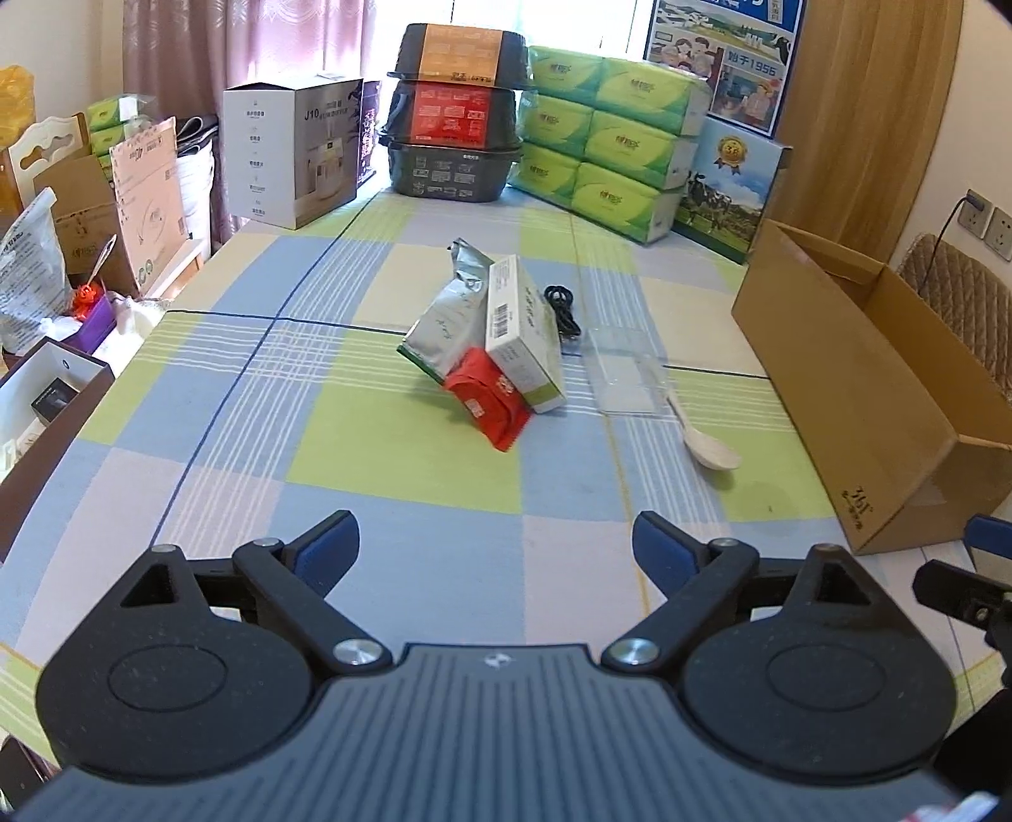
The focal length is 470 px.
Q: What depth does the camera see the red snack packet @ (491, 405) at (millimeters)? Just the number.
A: 316
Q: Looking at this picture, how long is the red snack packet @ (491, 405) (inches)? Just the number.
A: 2.6
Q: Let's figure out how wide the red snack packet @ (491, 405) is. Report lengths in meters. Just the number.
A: 0.036
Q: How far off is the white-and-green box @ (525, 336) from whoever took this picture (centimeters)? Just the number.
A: 31.7
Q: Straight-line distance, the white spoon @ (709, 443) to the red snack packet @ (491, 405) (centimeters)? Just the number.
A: 17.1
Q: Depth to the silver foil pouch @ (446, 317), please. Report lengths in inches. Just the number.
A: 13.3
